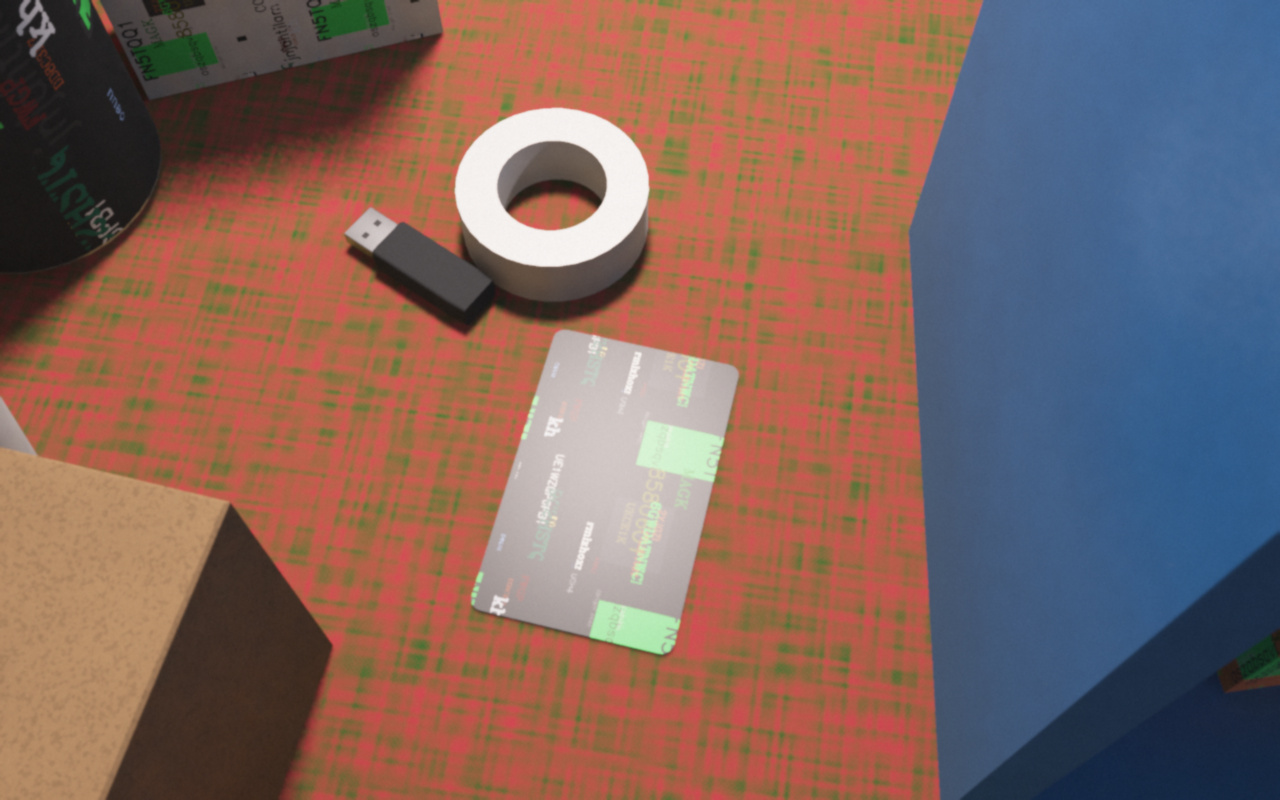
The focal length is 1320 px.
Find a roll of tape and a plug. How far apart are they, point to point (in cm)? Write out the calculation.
Roll of tape: pixel (537, 160), depth ≈ 39.3 cm
Plug: pixel (422, 265), depth ≈ 37.7 cm
Offset across the image ≈ 4.6 cm
Depth offset = 39.3 − 37.7 = 1.6 cm
Distance = √(offset across the image² + depth offset²) = √(4.6² + 1.6²) = 4.9 cm
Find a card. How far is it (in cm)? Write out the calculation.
Pixel: (608, 492)
Edge pixels: (513, 466), (705, 512)
Size in the image = √((705 − 513)² + (512 − 466)²) = 197 px
Real size ≈ 5.4 cm
Depth = focal length × real size / size in the image = 1320 × 5.4 / 197 = 36.2 cm
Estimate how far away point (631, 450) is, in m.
0.360
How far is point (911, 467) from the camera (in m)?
0.359
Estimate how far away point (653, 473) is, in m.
0.357
